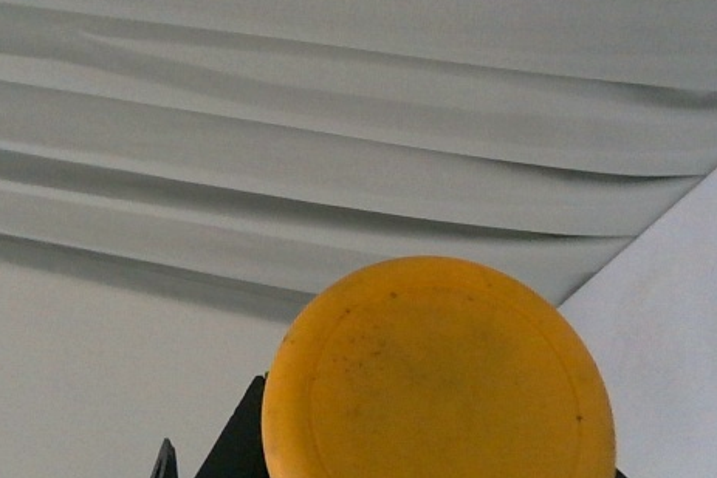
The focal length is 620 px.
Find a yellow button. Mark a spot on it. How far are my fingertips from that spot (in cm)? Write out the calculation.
Where the fingertips would meet: pixel (357, 382), depth: about 10.0 cm
Yellow button: pixel (440, 430), depth: about 6.5 cm
Forward = object depth - fingertip depth = 6.5 - 10.0 = -3.5 cm
Right of the fingertips: about 0.6 cm
Down from the fingertips: about -0.3 cm
Straight-line distance = sqrt(forward^2 + right^2 + down^2) = sqrt((-3.5)^2 + 0.6^2 + (-0.3)^2) = 3.6 cm
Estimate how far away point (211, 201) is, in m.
0.67
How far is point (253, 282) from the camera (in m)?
0.89
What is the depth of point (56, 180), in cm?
67.8
